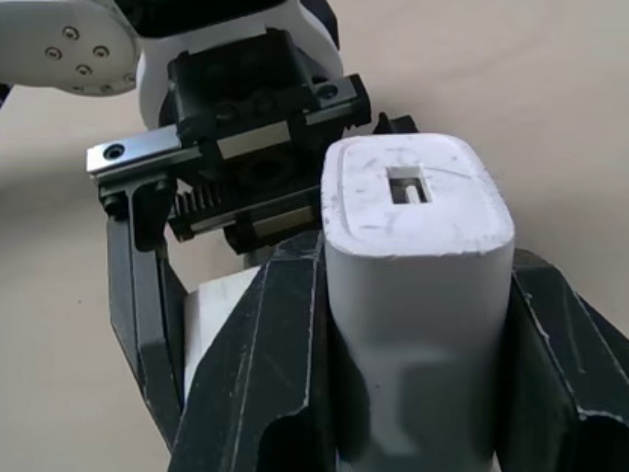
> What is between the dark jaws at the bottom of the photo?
A white, rounded plastic object
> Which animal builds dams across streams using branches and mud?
The beaver
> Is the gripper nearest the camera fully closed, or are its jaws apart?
Its jaws are apart, with an object between them.
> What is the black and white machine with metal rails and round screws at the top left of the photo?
It looks like part of a robot arm with a gripper mounted on it.
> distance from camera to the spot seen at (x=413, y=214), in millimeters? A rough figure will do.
70 mm.
